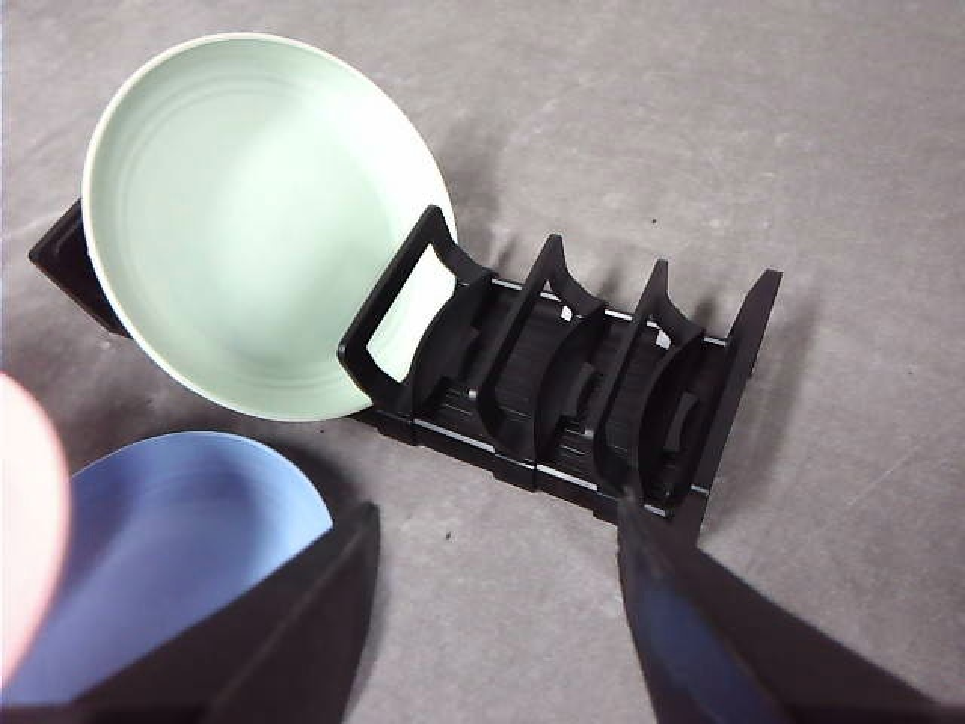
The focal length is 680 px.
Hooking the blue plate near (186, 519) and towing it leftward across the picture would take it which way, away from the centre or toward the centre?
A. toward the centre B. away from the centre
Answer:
B
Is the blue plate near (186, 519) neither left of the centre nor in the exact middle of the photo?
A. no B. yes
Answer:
A
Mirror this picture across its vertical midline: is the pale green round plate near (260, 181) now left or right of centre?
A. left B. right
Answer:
B
